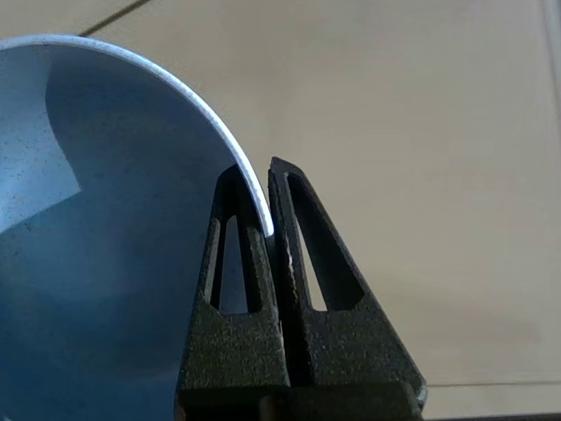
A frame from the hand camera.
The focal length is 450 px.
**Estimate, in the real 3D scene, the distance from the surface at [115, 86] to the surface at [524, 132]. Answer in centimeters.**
I'd say 20.3 centimeters.

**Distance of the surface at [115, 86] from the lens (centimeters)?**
The camera is 13.5 centimeters from the surface at [115, 86].

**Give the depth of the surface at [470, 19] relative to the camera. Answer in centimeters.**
I'd say 21.6 centimeters.

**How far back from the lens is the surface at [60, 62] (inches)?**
Roughly 4.8 inches.

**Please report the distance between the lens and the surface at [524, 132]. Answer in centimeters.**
24.0 centimeters, roughly.

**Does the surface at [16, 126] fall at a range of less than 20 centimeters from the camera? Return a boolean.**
True

